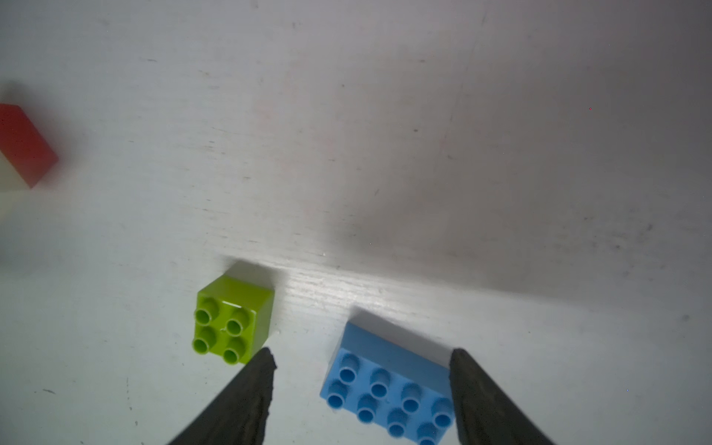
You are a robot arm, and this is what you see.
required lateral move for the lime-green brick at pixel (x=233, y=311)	left
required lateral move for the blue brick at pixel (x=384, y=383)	right
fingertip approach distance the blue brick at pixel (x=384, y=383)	1.1 centimeters
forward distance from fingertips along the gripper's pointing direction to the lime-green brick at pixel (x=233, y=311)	2.8 centimeters
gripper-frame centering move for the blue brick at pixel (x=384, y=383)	right 1.3 centimeters; down 2.9 centimeters
